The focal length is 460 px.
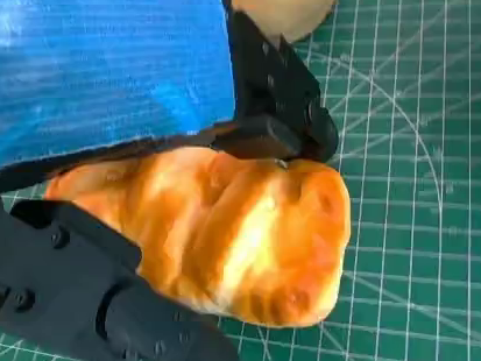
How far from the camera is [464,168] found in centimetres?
16.9

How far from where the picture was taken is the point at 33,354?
0.181 meters

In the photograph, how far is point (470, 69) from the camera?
185 mm

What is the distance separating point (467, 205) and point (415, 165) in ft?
0.077

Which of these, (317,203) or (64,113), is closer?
(64,113)

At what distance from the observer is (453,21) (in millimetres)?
196

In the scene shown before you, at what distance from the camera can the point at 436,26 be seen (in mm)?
198

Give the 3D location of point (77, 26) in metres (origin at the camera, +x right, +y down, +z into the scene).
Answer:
(-0.023, -0.021, 0.065)

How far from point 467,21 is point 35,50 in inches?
7.37

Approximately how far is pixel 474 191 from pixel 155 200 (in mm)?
113

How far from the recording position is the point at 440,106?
0.597 ft

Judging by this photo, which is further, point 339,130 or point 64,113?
point 339,130

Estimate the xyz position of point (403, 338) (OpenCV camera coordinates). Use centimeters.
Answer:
(5.5, 5.3, 14.9)

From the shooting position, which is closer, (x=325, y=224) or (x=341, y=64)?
(x=325, y=224)

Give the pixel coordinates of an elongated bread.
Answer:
(226,240)

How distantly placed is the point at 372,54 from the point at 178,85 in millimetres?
144

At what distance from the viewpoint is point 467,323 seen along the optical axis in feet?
0.481

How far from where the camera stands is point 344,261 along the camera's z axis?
0.165 meters
